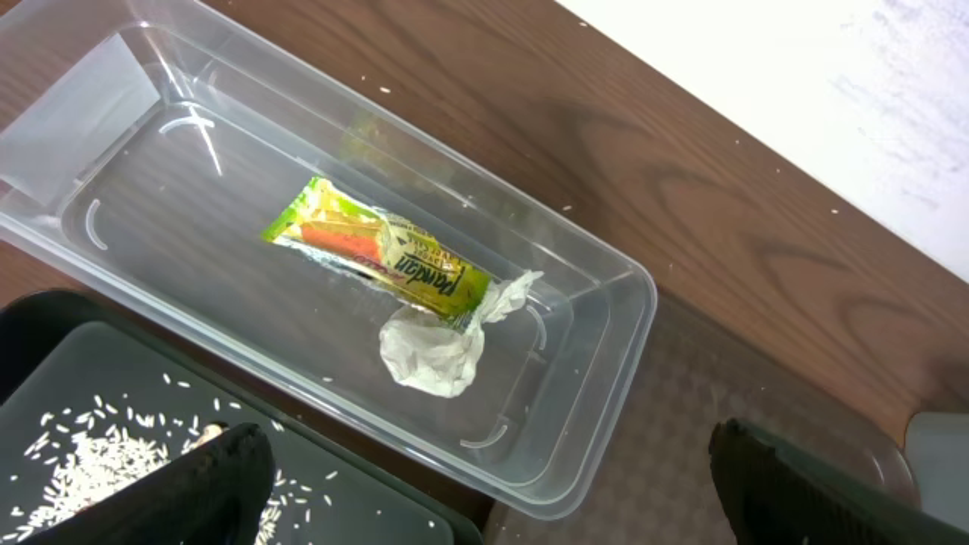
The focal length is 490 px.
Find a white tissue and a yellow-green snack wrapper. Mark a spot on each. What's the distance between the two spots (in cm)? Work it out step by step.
White tissue: pixel (432, 355), depth ≈ 28.6 cm
Yellow-green snack wrapper: pixel (348, 233), depth ≈ 30.1 cm
Gap in the image plane ≈ 8.9 cm
Depth gap = 30.1 - 28.6 = 1.5 cm
Distance = √(gap in the image plane² + depth gap²) = √(8.9² + 1.5²) = 9.0 cm
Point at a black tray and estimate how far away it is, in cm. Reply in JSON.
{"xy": [79, 355], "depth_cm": 26.6}
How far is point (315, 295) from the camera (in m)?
0.306
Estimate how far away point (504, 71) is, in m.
0.395
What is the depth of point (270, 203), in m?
0.314
